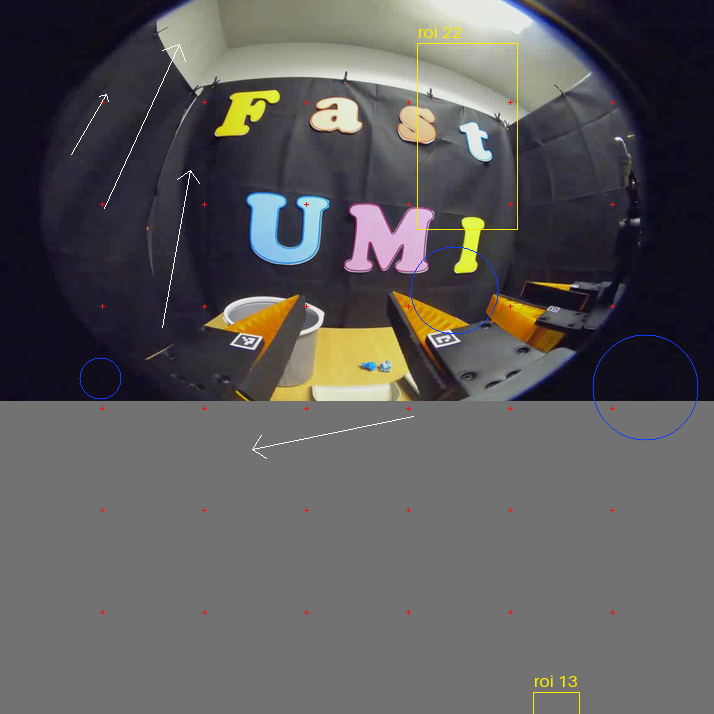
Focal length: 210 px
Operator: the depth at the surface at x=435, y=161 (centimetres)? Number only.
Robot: 63.6
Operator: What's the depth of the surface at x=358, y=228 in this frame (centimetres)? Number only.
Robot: 57.1
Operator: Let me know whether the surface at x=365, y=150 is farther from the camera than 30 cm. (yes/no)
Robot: yes
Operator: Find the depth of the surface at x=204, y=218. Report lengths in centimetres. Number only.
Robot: 49.9
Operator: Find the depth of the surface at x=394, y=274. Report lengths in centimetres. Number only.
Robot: 57.2
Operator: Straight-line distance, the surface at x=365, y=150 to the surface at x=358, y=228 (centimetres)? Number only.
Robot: 26.8
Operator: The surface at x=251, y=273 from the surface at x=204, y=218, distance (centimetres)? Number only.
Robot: 24.5
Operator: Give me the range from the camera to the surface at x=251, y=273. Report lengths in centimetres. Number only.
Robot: 50.4
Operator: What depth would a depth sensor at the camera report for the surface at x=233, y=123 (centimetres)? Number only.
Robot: 55.4
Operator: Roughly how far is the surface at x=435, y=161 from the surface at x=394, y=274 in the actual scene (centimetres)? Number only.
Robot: 43.6
